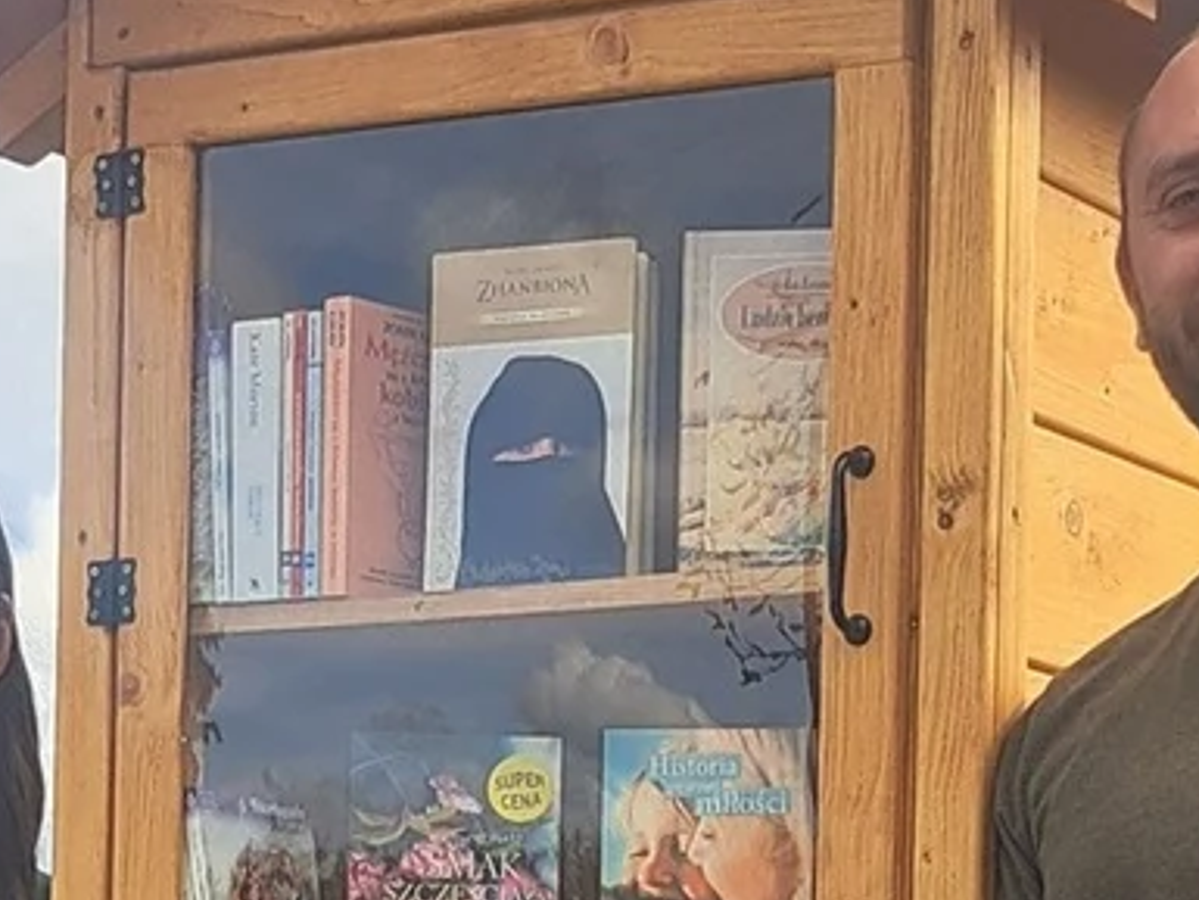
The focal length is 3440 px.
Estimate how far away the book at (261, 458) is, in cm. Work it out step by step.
Edges: (258, 319), (256, 601)
Actual size: about 23.1 cm
Apparent size = sqrt((258 - 256)^2 + (601 - 319)^2) = 282 px
Depth = focal length * actual size / apparent size = 3440 * 23.1 / 282 = 281.8 cm
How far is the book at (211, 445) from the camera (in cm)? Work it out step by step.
Edges: (211, 325), (211, 604)
Actual size: about 22.8 cm
Apparent size = 604 - 325 = 279 px
Depth = focal length * actual size / apparent size = 3440 * 22.8 / 279 = 281.1 cm
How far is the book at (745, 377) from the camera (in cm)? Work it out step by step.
Edges: (756, 231), (752, 565)
Actual size: about 25.7 cm
Apparent size = sqrt((756 - 752)^2 + (565 - 231)^2) = 334 px
Depth = focal length * actual size / apparent size = 3440 * 25.7 / 334 = 264.7 cm
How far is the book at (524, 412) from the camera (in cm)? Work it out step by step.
Edges: (546, 242), (537, 584)
Actual size: about 27.5 cm
Apparent size = sqrt((546 - 537)^2 + (584 - 242)^2) = 342 px
Depth = focal length * actual size / apparent size = 3440 * 27.5 / 342 = 276.6 cm
